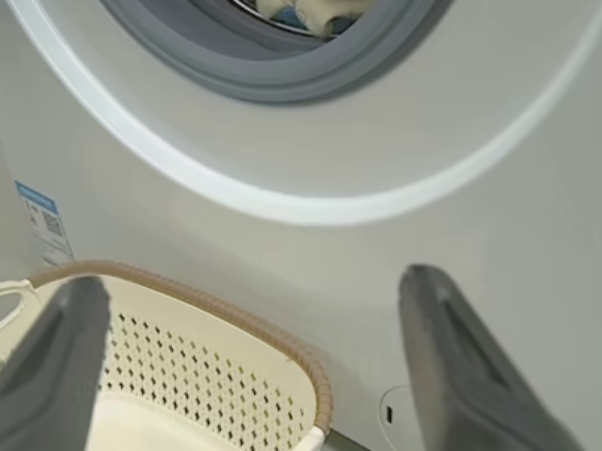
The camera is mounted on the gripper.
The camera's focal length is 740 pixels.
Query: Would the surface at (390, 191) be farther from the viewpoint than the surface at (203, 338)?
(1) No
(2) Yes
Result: 1
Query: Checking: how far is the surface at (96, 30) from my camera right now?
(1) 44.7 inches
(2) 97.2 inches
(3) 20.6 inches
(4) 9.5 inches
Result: 3
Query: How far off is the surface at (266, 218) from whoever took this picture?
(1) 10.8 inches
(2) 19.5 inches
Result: 2
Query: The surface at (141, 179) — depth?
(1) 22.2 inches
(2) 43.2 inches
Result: 1
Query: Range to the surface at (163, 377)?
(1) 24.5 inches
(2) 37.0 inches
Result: 1
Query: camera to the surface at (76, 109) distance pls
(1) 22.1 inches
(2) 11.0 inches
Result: 1
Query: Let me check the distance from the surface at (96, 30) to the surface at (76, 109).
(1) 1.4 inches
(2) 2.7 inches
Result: 2
